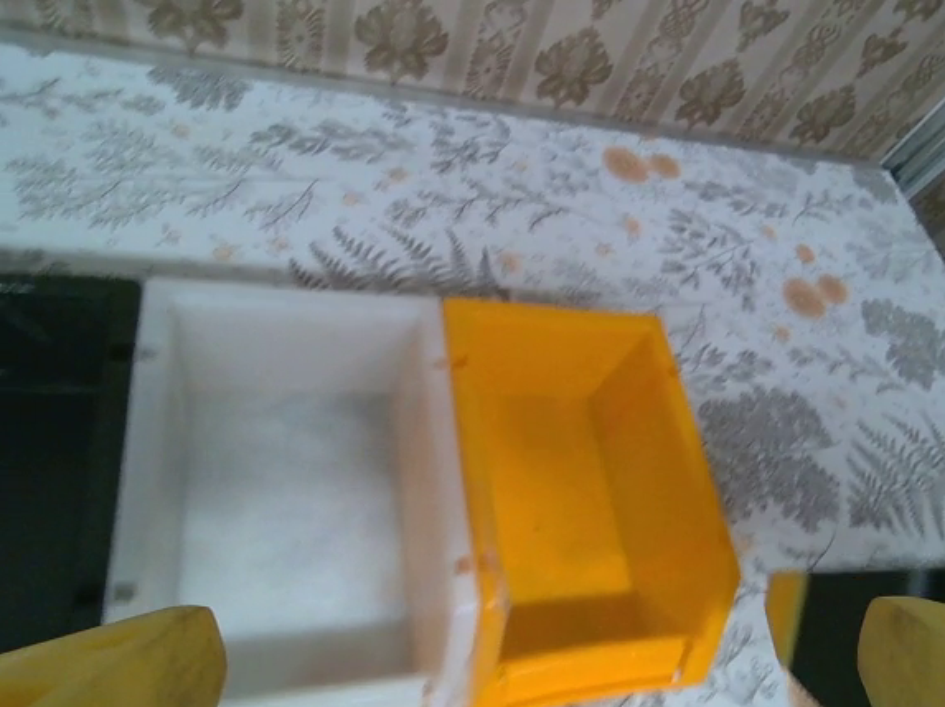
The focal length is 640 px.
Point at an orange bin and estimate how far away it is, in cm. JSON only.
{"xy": [609, 569], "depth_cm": 34.6}
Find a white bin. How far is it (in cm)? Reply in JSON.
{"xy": [294, 493], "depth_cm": 30.8}
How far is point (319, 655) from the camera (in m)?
0.279
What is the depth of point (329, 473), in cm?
31.8
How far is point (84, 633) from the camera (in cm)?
8.2
